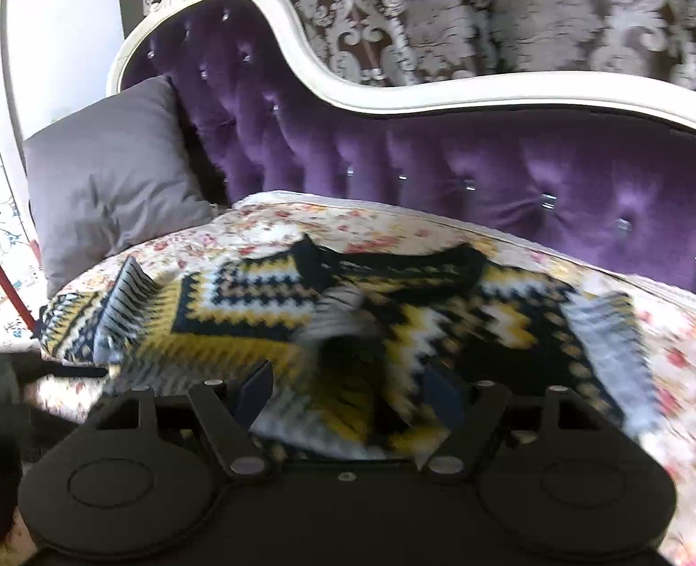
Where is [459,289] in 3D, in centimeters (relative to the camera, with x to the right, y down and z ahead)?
(9.2, 0.5, 26.8)

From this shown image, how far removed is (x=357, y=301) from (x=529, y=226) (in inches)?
8.24

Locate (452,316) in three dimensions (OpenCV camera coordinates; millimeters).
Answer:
(76, 24, 237)

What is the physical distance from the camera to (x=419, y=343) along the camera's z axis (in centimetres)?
21.1

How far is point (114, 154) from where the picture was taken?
17.46 inches

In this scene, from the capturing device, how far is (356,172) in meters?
0.470

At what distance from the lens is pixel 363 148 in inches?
17.59

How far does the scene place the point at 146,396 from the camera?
76mm

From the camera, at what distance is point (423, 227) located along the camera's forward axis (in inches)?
14.35

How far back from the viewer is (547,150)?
0.883 ft

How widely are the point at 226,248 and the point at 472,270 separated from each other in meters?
0.301

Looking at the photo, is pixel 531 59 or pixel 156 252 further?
pixel 156 252

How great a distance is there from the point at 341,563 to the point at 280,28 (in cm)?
65.9

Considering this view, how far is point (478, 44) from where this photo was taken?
314 millimetres

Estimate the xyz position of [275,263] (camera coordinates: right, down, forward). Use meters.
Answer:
(-0.076, -0.021, 0.349)

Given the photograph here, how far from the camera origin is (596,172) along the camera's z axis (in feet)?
0.786

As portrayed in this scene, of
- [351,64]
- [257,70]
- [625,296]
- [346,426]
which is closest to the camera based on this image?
[346,426]

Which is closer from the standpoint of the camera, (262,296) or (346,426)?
(346,426)

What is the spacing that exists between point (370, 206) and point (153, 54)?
60.1 cm

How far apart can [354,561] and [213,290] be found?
325mm

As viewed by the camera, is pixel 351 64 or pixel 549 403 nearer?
pixel 549 403

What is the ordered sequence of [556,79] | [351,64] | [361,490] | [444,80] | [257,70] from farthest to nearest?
[257,70]
[351,64]
[444,80]
[556,79]
[361,490]

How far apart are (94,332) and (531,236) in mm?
446
